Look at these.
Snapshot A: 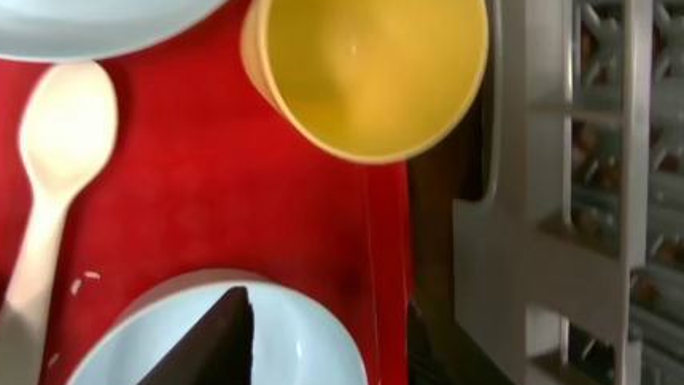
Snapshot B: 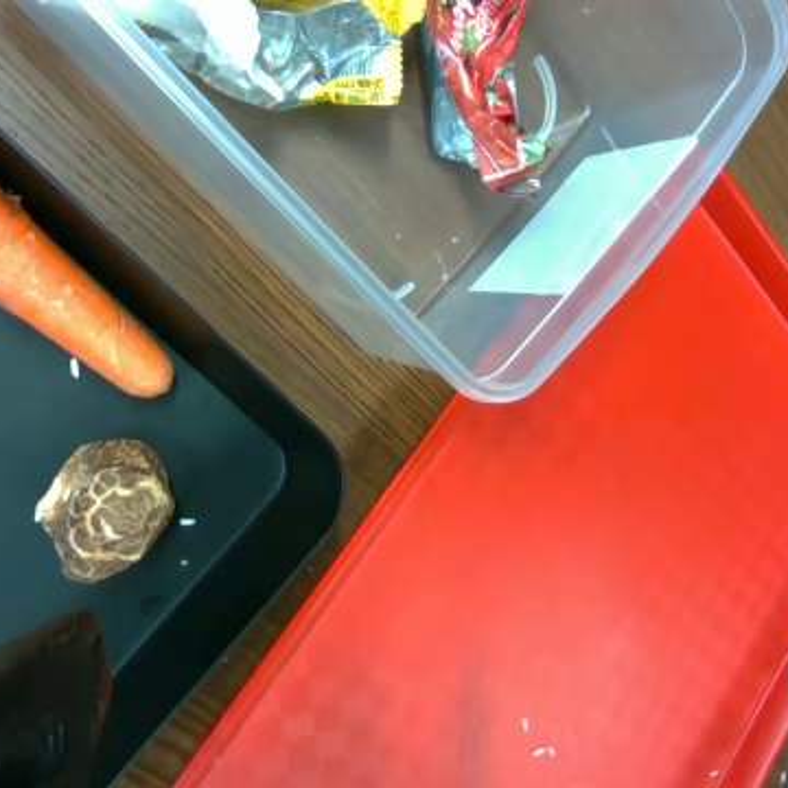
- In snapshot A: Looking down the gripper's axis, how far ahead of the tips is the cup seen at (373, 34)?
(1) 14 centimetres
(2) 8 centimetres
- (1) 14 centimetres
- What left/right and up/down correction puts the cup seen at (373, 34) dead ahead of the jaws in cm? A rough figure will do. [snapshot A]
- Right 2 centimetres, up 1 centimetre.
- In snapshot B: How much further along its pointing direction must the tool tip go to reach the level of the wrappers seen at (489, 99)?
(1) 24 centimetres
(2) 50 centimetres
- (1) 24 centimetres
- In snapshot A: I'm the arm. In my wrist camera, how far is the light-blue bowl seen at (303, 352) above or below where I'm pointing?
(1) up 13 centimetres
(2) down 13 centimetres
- (2) down 13 centimetres
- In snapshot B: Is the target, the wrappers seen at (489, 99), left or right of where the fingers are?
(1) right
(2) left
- (1) right
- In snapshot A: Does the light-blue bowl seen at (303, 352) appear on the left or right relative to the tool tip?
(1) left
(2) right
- (1) left
